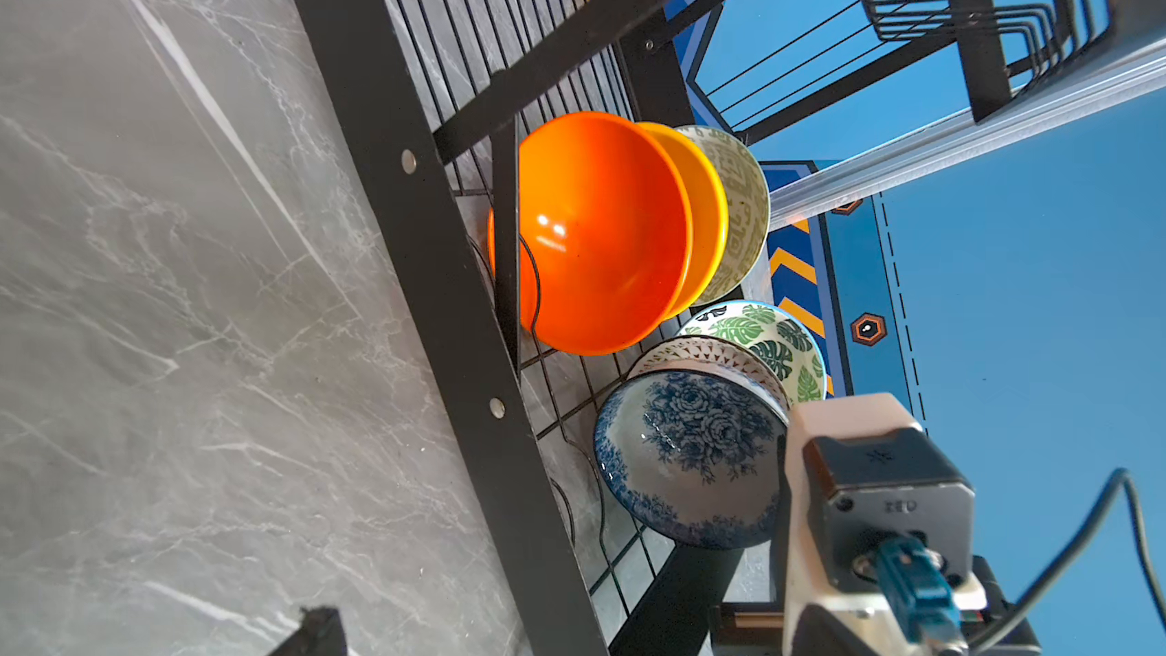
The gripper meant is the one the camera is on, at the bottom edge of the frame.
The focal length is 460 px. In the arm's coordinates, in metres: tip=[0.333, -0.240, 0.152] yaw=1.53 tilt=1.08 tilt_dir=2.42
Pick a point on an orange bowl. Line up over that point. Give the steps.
Orange bowl: pixel (605, 207)
Spot straight below the gripper: (307, 580)
Gap right in the image ≈ 0.097 m
Gap up in the image ≈ 0.174 m
Image right, in the arm's axes = (cos(yaw), sin(yaw)) = (cos(1.53), sin(1.53)) = (0.041, 0.999)
Image up, in the arm's axes = (-sin(yaw), cos(yaw)) = (-0.999, 0.041)
Move = gap right · image right + gap up · image up = 0.097 · (0.041, 0.999) + 0.174 · (-0.999, 0.041) = (-0.170, 0.104) m
New position = tip + move = (0.333, -0.240) + (-0.170, 0.104) = (0.163, -0.136) m
Length of the move = √((-0.170)² + 0.104²) = 0.199 m
Lined up before moving (within 0.02 m)? 0.199 ≥ 0.02, so no
